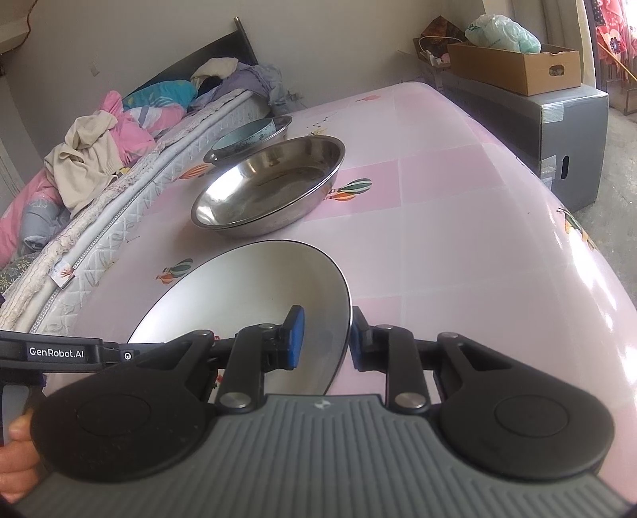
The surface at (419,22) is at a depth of 143.8 cm.
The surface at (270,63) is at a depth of 175.9 cm.
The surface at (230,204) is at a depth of 38.1 cm.
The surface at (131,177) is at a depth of 76.7 cm.
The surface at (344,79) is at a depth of 178.2 cm.
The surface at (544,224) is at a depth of 19.1 cm.
